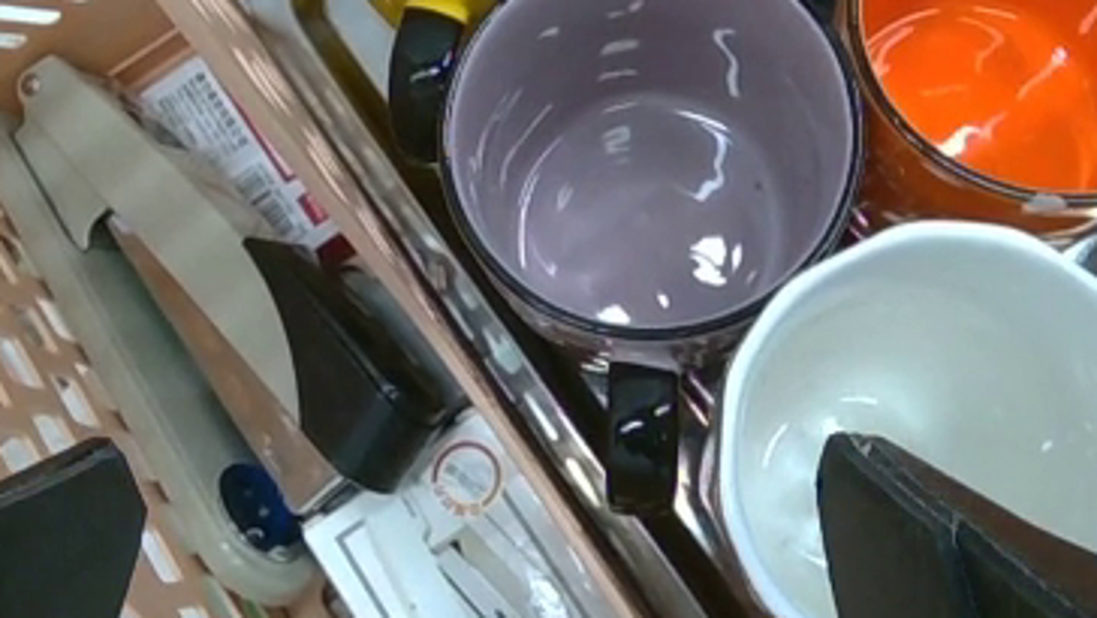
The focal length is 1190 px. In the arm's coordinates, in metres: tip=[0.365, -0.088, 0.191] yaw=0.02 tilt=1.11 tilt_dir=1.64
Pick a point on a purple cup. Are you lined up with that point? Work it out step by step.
Purple cup: pixel (646, 140)
Where the gripper would land if it went straight down: (538, 515)
Error right in the picture ≈ 0.024 m
Error up in the picture ≈ 0.107 m
Picture right, in the arm's axes = (cos(yaw), sin(yaw)) = (cos(0.02), sin(0.02)) = (1.000, 0.020)
Picture up, in the arm's axes = (-sin(yaw), cos(yaw)) = (-0.020, 1.000)
Move = error right * picture right + error up * picture up = 0.024 * (1.000, 0.020) + 0.107 * (-0.020, 1.000) = (0.022, 0.107) m
Target = tip + move = (0.365, -0.088) + (0.022, 0.107) = (0.387, 0.019) m
Length of the move = sqrt(0.022^2 + 0.107^2) = 0.109 m
Lined up (within 0.02 m)? 0.109 >= 0.02, so no
